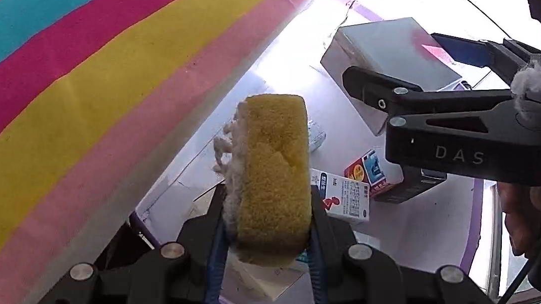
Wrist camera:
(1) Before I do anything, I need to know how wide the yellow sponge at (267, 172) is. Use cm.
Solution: 2.9 cm.
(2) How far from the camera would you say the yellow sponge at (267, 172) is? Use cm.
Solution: 10.3 cm.
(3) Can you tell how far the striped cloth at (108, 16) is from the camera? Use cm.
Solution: 17.0 cm.
